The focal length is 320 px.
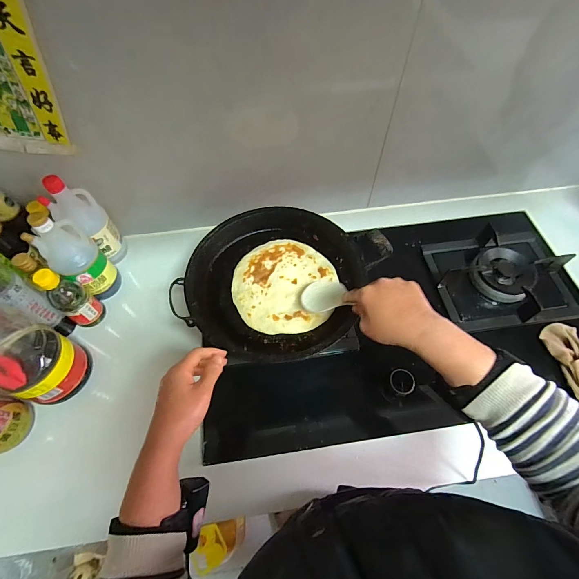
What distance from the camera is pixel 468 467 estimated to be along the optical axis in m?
0.509

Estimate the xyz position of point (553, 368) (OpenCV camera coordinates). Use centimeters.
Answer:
(48.8, 14.6, 58.7)

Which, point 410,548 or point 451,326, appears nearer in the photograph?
point 410,548

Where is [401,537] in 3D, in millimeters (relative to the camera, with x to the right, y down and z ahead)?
(85, 188, 240)

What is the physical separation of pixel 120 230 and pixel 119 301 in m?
0.164

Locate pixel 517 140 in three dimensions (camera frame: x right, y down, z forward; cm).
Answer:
(55.1, -36.0, 76.6)

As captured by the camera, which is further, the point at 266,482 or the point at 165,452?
the point at 266,482

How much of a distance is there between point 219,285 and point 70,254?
0.907ft

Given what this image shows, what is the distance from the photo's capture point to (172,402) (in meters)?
0.354

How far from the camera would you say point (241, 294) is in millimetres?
575

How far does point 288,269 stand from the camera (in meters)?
0.597

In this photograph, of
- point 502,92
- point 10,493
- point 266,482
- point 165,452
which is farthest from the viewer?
point 502,92

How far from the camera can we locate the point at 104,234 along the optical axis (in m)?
0.665

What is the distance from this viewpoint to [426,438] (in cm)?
53.8

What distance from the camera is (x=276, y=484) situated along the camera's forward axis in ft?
1.656

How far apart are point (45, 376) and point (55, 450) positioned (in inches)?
8.89

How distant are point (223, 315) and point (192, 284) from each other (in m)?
0.077

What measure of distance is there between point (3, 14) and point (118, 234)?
0.379 metres

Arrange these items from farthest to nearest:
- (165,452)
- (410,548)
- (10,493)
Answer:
(10,493) → (165,452) → (410,548)

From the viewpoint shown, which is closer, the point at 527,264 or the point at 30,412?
the point at 30,412

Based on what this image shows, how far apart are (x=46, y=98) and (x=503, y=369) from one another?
716 millimetres

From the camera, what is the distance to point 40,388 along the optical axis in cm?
50.9

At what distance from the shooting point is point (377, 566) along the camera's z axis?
21.9 centimetres
